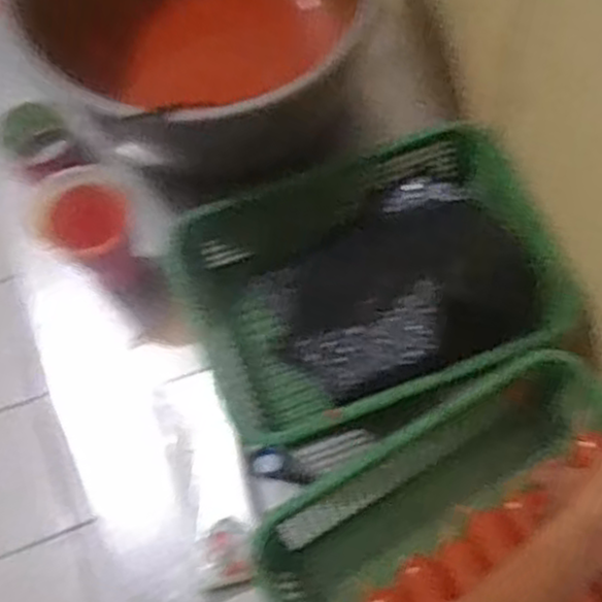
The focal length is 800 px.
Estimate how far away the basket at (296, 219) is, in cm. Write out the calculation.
Edges: (201, 350), (546, 221)
True span ≈ 36.6 cm
Apparent span = sqrt((546 - 201)^2 + (350 - 221)^2) = 368 px
Distance from the camera = focal length * true span / apparent span = 800 * 36.6 / 368 = 79.6 cm
